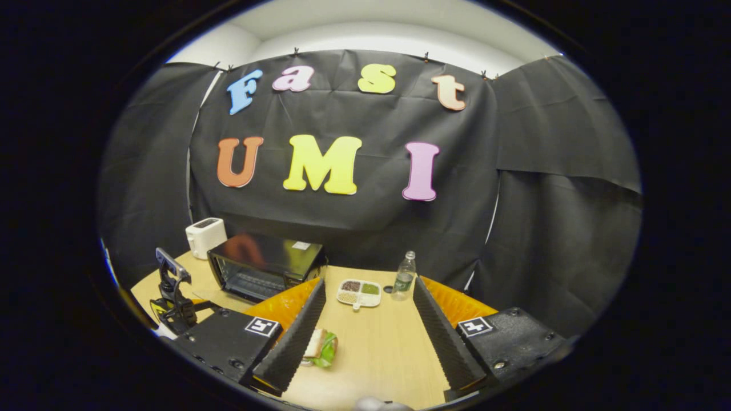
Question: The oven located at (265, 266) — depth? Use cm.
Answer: 41

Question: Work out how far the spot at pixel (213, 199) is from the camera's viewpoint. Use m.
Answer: 0.80

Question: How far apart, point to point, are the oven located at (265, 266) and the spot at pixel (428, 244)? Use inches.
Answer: 28

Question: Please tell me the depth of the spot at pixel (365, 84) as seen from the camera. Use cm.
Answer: 71

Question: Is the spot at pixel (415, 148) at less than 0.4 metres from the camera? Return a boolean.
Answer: false

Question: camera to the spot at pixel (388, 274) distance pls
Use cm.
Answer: 73

